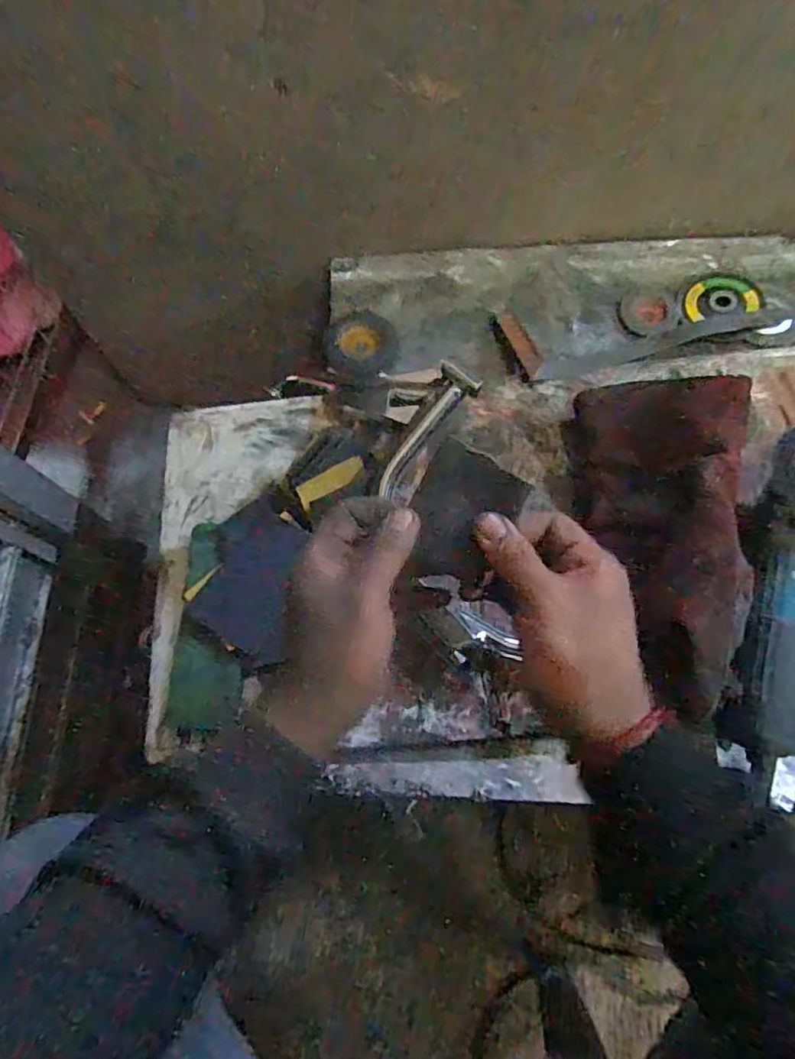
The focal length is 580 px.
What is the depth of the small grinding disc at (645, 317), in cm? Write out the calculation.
Edges: (617, 314), (679, 314)
Actual size ≈ 7.1 cm
Size in the image = 679 − 617 = 62 px
Depth = focal length × actual size / size in the image = 580 × 7.1 / 62 = 66.4 cm
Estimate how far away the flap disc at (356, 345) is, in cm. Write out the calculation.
Edges: (324, 345), (398, 345)
Actual size ≈ 8.5 cm
Size in the image = 398 − 324 = 74 px
Depth = focal length × actual size / size in the image = 580 × 8.5 / 74 = 66.6 cm
